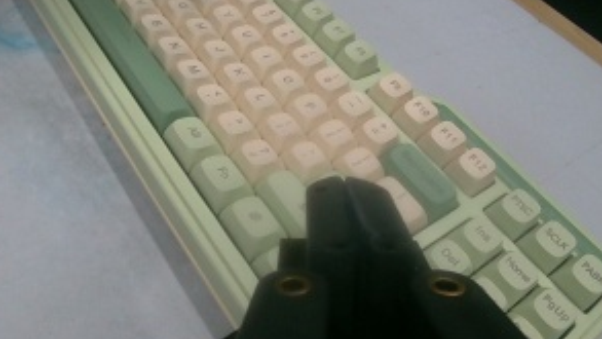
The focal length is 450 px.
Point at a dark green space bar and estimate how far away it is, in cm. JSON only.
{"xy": [155, 91], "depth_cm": 19.4}
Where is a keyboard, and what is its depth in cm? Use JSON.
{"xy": [251, 99], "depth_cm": 20.3}
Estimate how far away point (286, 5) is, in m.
0.254
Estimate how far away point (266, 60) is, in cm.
22.1
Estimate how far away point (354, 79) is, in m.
0.233
